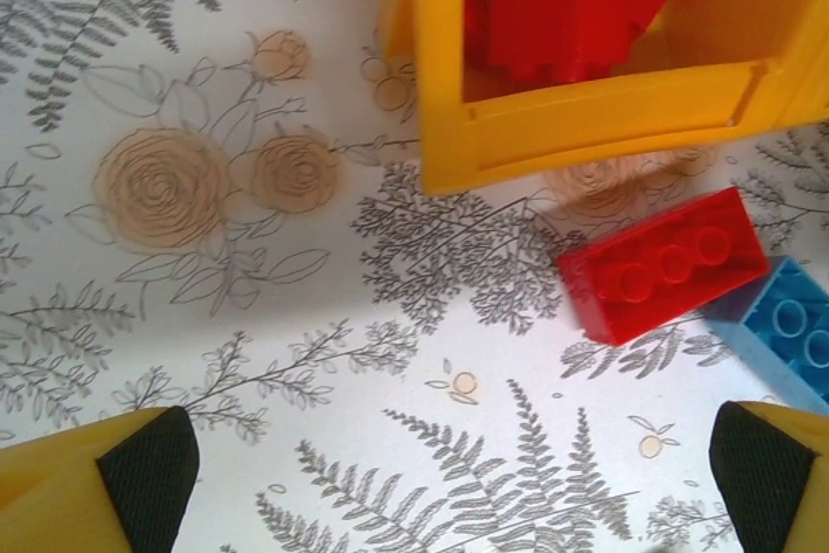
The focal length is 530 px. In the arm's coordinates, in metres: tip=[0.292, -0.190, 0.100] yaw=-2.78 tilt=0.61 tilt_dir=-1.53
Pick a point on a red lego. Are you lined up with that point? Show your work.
Red lego: pixel (643, 275)
Where the gripper would land if it went straight down: (395, 369)
Offset right in the image ≈ 0.078 m
Offset up in the image ≈ 0.030 m
Image right, in the arm's axes = (cos(yaw), sin(yaw)) = (cos(-2.78), sin(-2.78)) = (-0.935, -0.354)
Image up, in the arm's axes = (-sin(yaw), cos(yaw)) = (0.354, -0.935)
Move = offset right × image right + offset up × image up = 0.078 × (-0.935, -0.354) + 0.030 × (0.354, -0.935) = (-0.062, -0.056) m
Target = tip + move = (0.292, -0.190) + (-0.062, -0.056) = (0.230, -0.246) m
Distance to move = √((-0.062)² + (-0.056)²) = 0.084 m
Lined up (within 0.02 m)? 0.084 ≥ 0.02, so no
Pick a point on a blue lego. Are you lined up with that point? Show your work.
Blue lego: pixel (788, 330)
Where the gripper would land if it went straight down: (395, 369)
Offset right in the image ≈ 0.134 m
Offset up in the image ≈ 0.011 m
Image right, in the arm's axes = (cos(yaw), sin(yaw)) = (cos(-2.78), sin(-2.78)) = (-0.935, -0.354)
Image up, in the arm's axes = (-sin(yaw), cos(yaw)) = (0.354, -0.935)
Move = offset right × image right + offset up × image up = 0.134 × (-0.935, -0.354) + 0.011 × (0.354, -0.935) = (-0.121, -0.058) m
Target = tip + move = (0.292, -0.190) + (-0.121, -0.058) = (0.171, -0.248) m
Distance to move = √((-0.121)² + (-0.058)²) = 0.134 m
Lined up (within 0.02 m)? 0.134 ≥ 0.02, so no
